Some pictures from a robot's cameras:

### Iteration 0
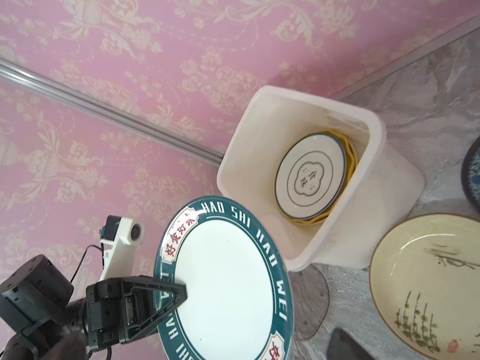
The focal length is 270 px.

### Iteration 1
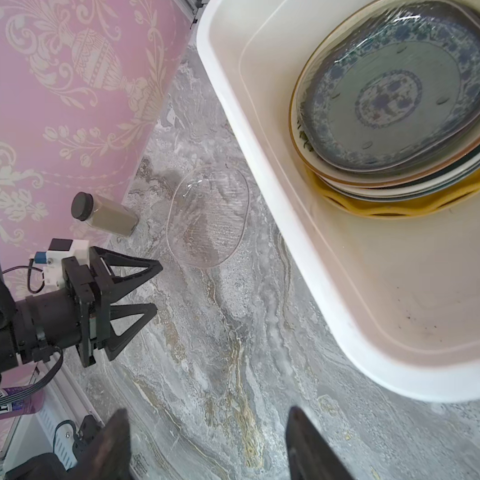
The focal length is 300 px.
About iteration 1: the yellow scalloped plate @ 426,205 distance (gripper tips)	27.3 cm
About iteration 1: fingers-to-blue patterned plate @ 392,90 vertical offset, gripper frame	up by 8.5 cm
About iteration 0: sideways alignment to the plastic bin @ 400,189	right by 28.9 cm
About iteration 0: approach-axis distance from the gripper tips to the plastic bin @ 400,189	28.7 cm
